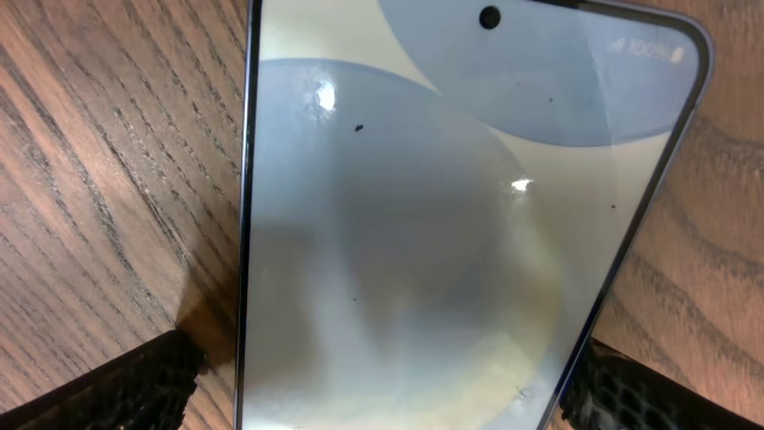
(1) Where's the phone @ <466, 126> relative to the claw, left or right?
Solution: right
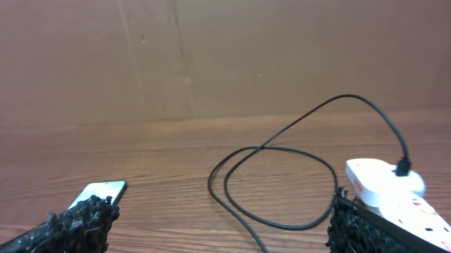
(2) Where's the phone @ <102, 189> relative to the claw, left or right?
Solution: left
